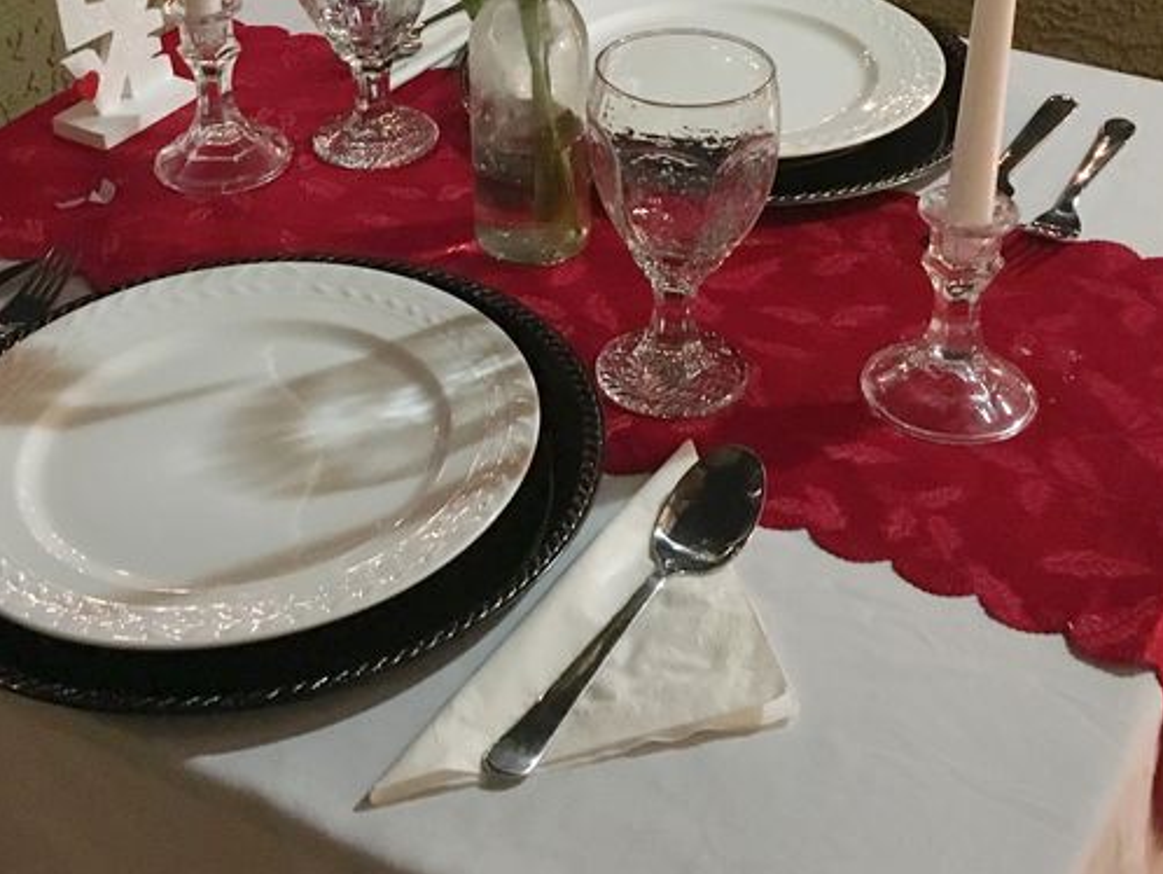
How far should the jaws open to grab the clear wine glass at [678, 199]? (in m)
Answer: Around 0.07 metres
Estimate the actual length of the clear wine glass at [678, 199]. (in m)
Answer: Around 0.18 metres
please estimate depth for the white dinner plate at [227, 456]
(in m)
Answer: Around 1.32 metres
